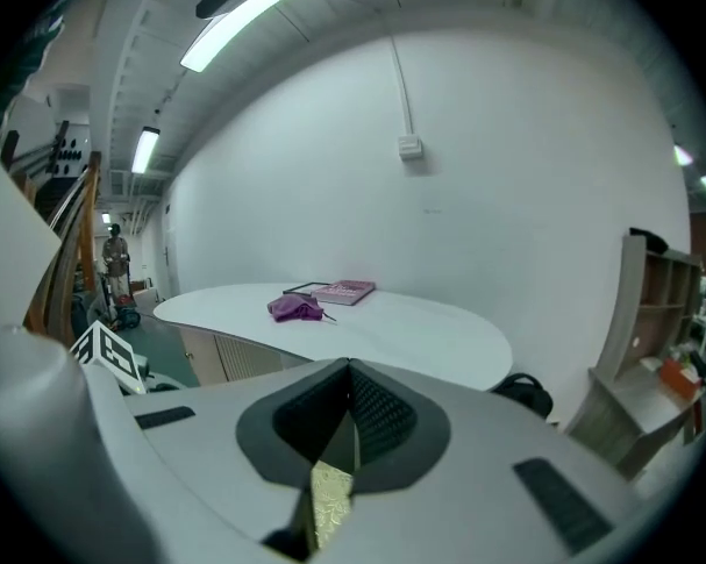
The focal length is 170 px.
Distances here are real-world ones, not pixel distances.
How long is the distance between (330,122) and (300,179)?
0.32 metres

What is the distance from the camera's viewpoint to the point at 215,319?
0.41 metres

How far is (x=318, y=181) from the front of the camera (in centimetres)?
74.9

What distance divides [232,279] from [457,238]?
4.601ft

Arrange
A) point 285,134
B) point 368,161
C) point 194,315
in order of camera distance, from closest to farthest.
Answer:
point 194,315, point 368,161, point 285,134

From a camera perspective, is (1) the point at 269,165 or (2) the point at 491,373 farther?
(1) the point at 269,165

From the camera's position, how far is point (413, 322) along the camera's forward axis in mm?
410

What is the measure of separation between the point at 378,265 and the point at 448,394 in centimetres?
64.9

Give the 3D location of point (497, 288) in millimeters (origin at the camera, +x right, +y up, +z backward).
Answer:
(523, -28, -538)

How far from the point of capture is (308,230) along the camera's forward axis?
2.656 ft

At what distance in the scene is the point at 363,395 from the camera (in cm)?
8.9

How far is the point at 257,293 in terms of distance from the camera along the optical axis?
2.250 ft

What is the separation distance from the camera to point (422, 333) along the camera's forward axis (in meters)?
0.36

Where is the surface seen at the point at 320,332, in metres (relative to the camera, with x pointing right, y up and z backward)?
(-0.069, -0.108, -0.366)

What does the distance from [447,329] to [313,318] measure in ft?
1.03

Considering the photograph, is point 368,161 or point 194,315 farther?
point 368,161

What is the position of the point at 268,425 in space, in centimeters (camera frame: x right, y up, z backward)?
(-2.9, -5.0, -4.8)

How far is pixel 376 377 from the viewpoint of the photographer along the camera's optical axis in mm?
86

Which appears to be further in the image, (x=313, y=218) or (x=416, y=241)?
(x=313, y=218)

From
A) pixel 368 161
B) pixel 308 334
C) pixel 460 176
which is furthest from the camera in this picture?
pixel 368 161

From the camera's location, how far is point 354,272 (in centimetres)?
75.1

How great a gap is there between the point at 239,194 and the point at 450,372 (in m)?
1.42

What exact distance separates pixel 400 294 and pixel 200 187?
2.02 metres
